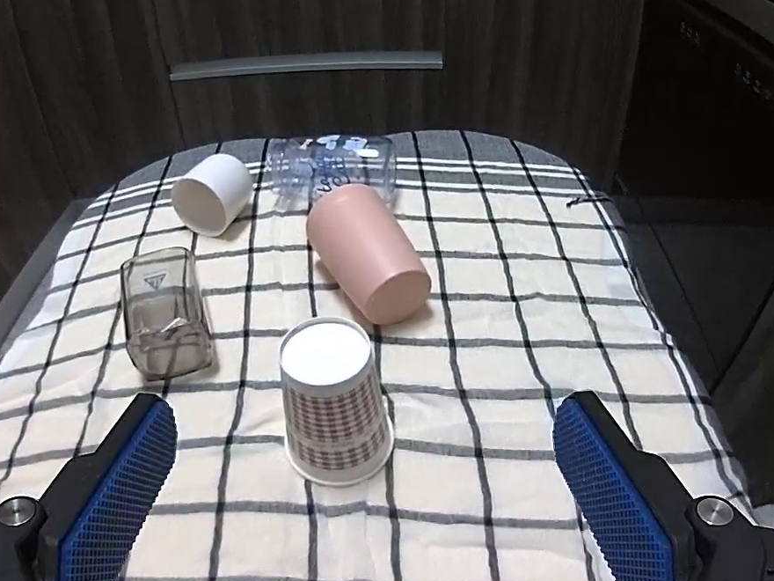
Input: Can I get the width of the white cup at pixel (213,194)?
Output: Looks like 0.087 m.
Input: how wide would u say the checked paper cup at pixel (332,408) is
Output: About 0.058 m across.
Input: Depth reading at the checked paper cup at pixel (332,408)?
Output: Roughly 0.286 m.
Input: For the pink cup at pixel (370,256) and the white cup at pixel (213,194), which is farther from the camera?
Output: My answer is the white cup.
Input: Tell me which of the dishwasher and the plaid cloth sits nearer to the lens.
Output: The plaid cloth, I think.
